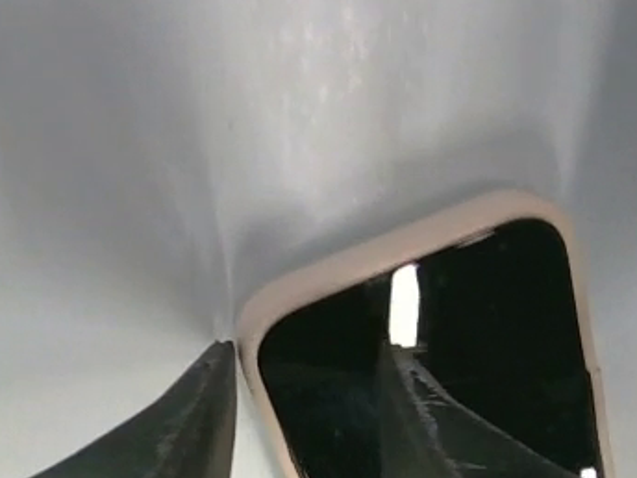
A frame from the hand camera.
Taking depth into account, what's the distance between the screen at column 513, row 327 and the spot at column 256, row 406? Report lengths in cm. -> 5.9
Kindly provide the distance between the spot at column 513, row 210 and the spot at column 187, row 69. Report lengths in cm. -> 7.2
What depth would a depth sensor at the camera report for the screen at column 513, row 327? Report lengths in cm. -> 15.6
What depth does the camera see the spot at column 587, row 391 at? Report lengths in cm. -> 17.1
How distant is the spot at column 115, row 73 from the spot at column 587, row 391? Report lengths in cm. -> 12.7
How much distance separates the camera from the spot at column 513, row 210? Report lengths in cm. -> 15.1
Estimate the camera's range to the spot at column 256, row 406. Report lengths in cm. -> 16.0
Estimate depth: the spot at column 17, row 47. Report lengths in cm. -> 12.1
